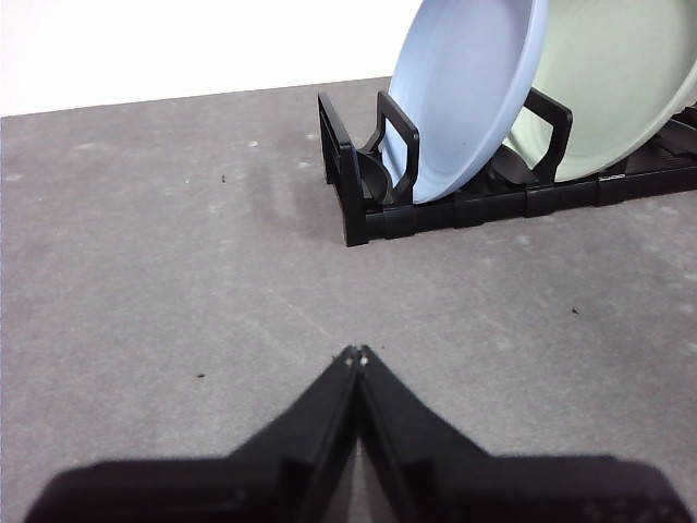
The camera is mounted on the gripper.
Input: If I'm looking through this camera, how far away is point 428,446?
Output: 0.081m
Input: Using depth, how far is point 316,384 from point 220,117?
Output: 0.559m
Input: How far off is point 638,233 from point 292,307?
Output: 0.251m
